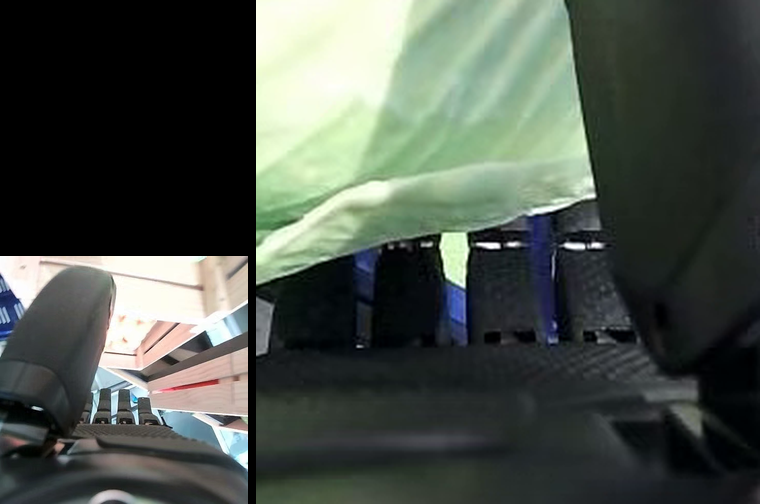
depth reading for the spot at pixel (x=286, y=69) (cm): 10
Euclidean the spot at pixel (x=355, y=50)–the spot at pixel (x=758, y=3) (cm): 7
distance camera to the spot at pixel (x=355, y=50) (cm): 10
farther object (the spot at pixel (x=758, y=3) | the spot at pixel (x=315, y=32)): spot at pixel (x=315, y=32)
